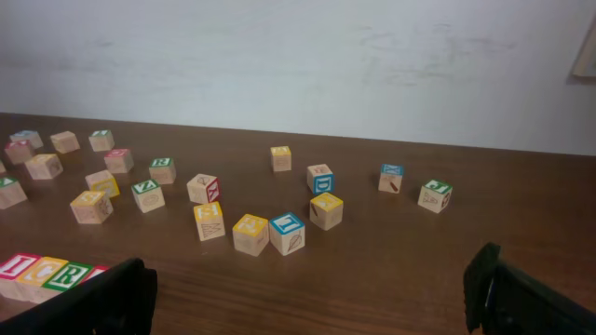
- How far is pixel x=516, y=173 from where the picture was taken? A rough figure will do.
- Approximately 495 millimeters.
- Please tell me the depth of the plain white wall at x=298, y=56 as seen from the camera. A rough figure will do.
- Maybe 574 millimeters.
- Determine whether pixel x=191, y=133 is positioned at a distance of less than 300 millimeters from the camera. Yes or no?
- No
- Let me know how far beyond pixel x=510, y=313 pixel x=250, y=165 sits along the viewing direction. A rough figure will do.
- Around 454 millimeters deeper.
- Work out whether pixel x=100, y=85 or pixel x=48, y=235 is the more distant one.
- That would be pixel x=100, y=85.
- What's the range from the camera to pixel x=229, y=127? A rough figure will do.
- Close to 677 millimeters.
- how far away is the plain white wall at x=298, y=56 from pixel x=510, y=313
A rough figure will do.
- They're about 559 millimeters apart.
